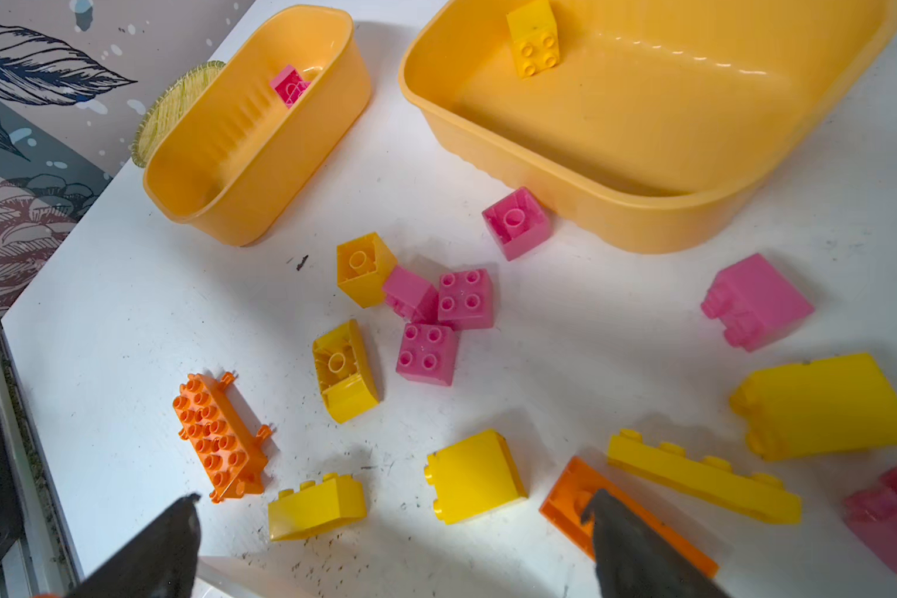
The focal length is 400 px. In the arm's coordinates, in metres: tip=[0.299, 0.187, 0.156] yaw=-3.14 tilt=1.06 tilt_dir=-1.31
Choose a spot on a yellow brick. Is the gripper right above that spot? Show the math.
Yellow brick: at (310, 512)
Going straight down, the gripper lands at: (505, 526)
Error right in the image ≈ -0.102 m
Error up in the image ≈ 0.007 m
Image right, in the arm's axes = (cos(yaw), sin(yaw)) = (cos(-3.14), sin(-3.14)) = (-1.000, -0.002)
Image up, in the arm's axes = (-sin(yaw), cos(yaw)) = (0.002, -1.000)
Move = error right × image right + error up × image up = -0.102 × (-1.000, -0.002) + 0.007 × (0.002, -1.000) = (0.102, -0.007) m
Target = tip + move = (0.299, 0.187) + (0.102, -0.007) = (0.401, 0.180) m
Length of the move = √(0.102² + (-0.007)²) = 0.102 m
Lined up (within 0.02 m)? 0.102 ≥ 0.02, so no
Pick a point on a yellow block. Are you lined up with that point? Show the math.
Yellow block: at (818, 407)
Going straight down, the gripper lands at: (505, 526)
Error right in the image ≈ 0.132 m
Error up in the image ≈ 0.035 m
Image right, in the arm's axes = (cos(yaw), sin(yaw)) = (cos(-3.14), sin(-3.14)) = (-1.000, -0.002)
Image up, in the arm's axes = (-sin(yaw), cos(yaw)) = (0.002, -1.000)
Move = error right × image right + error up × image up = 0.132 × (-1.000, -0.002) + 0.035 × (0.002, -1.000) = (-0.132, -0.035) m
Target = tip + move = (0.299, 0.187) + (-0.132, -0.035) = (0.167, 0.152) m
Length of the move = √((-0.132)² + (-0.035)²) = 0.137 m
Lined up (within 0.02 m)? 0.137 ≥ 0.02, so no
